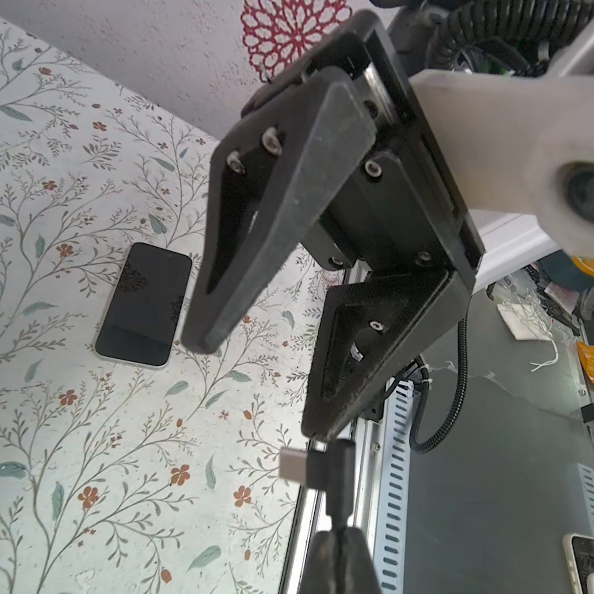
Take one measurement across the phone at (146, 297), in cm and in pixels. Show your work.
Actual size ≈ 13.8 cm
Edges: (128, 362), (161, 247)
Size in pixels = √((161 - 128)² + (362 - 247)²) = 120 px
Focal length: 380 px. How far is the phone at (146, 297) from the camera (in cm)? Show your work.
Depth = focal length × actual size / size in pixels = 380 × 13.8 / 120 = 43.7 cm
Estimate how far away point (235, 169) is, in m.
0.12
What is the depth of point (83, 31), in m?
0.59
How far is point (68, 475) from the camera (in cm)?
31.9
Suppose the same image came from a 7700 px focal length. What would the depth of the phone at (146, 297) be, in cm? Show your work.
Depth = focal length × actual size / size in pixels = 7700 × 13.8 / 120 = 885.5 cm
